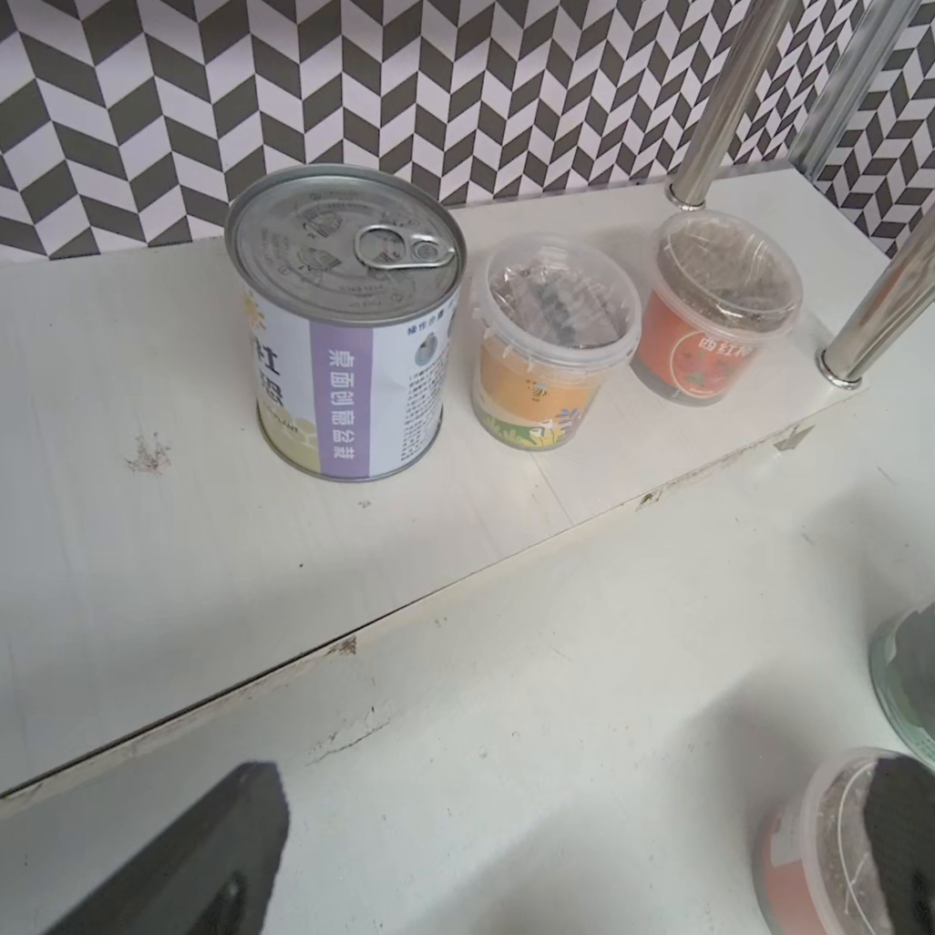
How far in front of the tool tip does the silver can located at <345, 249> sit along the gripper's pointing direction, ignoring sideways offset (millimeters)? 141 millimetres
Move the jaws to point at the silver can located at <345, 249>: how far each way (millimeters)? left: 66 millimetres, up: 46 millimetres
